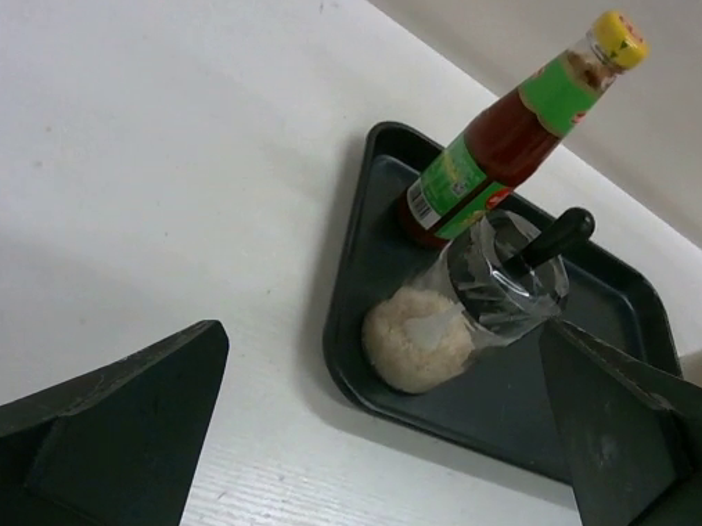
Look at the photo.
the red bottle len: 19 cm
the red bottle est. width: 4 cm
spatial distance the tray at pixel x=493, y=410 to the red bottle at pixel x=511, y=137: 18 cm
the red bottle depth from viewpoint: 32 cm
